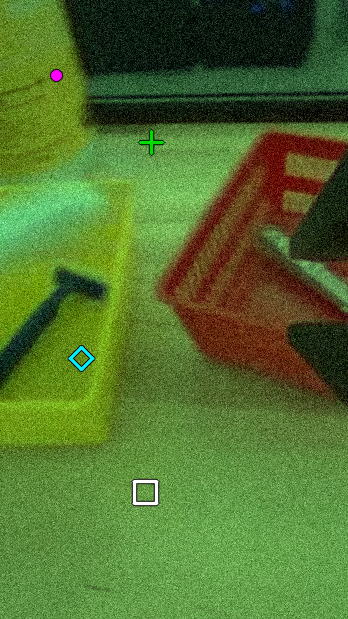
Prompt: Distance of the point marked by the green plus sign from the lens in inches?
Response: 17.3

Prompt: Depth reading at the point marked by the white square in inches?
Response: 9.3

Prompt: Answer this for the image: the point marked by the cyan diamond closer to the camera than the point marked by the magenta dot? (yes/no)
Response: Yes

